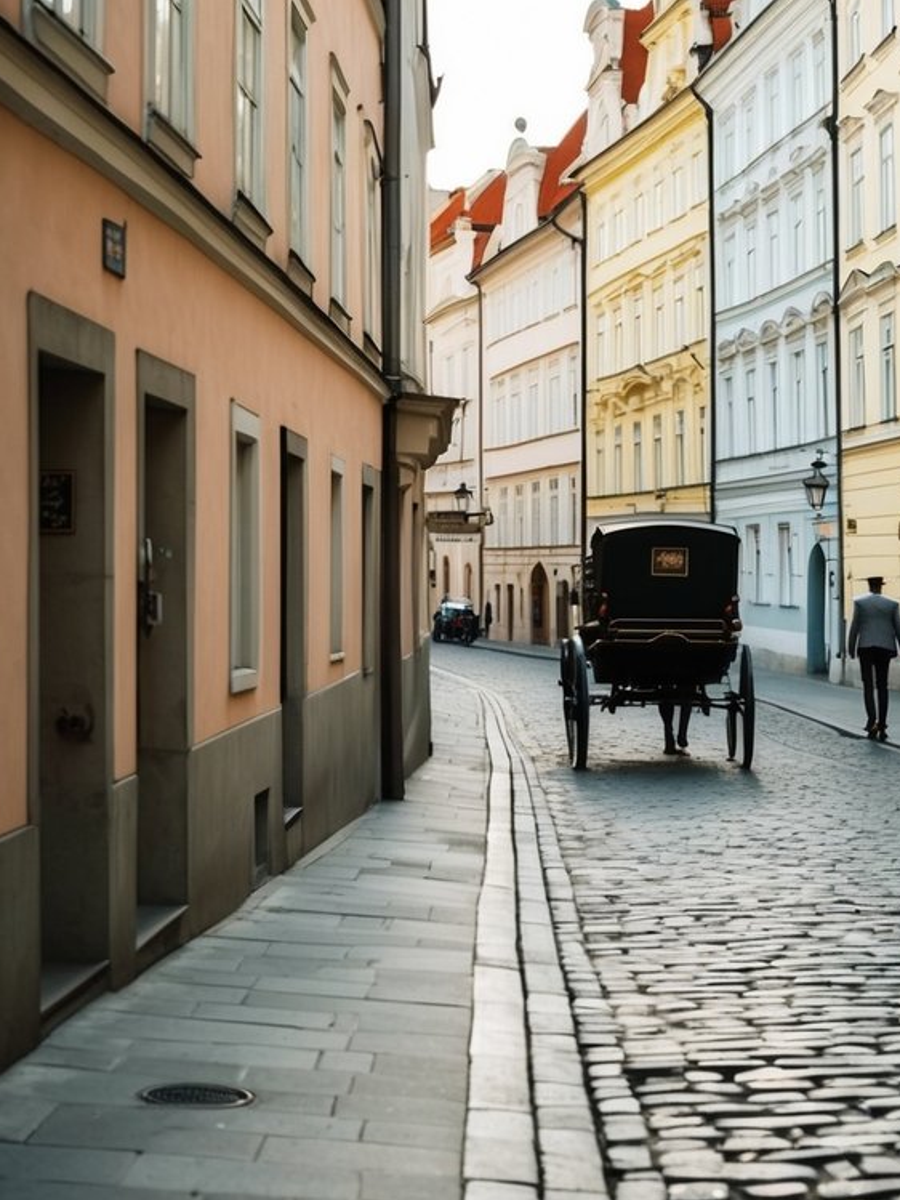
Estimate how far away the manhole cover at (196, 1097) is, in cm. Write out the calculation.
Opposite edges: (139, 1095), (253, 1095)
True span ≈ 34.3 cm
Span in pixels = 253 − 139 = 114 px
Focal length ≈ 2360 px
Depth = focal length × true span ÷ span in pixels = 2360 × 34.3 ÷ 114 = 710.1 cm
